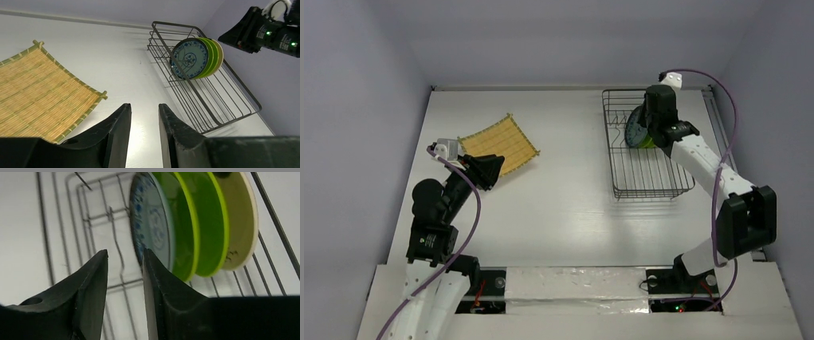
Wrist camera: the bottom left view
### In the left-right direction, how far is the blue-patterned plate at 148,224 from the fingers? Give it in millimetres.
right by 25

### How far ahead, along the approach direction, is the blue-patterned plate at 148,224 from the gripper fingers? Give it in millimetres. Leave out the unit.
128

